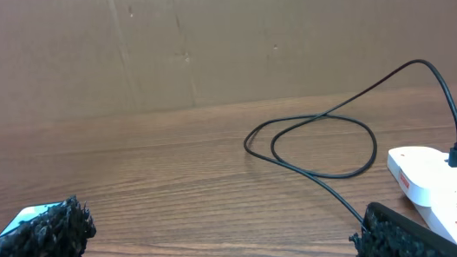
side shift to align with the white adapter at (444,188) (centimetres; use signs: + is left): -21
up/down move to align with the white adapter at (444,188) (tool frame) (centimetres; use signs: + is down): 11
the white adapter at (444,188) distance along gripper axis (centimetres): 14
